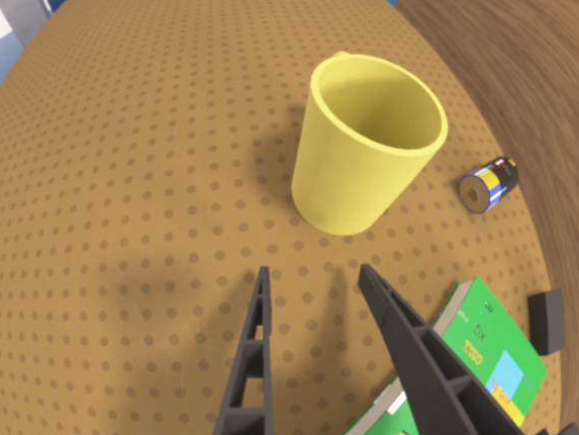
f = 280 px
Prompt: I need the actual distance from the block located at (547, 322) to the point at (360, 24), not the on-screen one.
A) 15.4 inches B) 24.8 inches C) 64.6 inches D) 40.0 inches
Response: A

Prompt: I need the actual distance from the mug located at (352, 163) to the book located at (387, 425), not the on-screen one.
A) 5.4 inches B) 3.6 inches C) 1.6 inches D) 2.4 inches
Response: A

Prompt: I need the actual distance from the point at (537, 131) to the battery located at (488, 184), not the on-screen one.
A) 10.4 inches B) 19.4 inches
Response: B

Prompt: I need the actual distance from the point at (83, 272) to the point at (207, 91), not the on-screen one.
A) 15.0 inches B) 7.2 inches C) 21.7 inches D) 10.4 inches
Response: B

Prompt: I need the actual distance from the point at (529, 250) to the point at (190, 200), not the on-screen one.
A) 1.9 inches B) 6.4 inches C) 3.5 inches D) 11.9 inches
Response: D

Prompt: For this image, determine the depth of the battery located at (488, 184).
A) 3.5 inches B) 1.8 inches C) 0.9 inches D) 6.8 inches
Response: D

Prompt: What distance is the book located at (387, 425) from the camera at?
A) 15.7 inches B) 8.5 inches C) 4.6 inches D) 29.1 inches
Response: C

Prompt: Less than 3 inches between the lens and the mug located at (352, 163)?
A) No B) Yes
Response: A

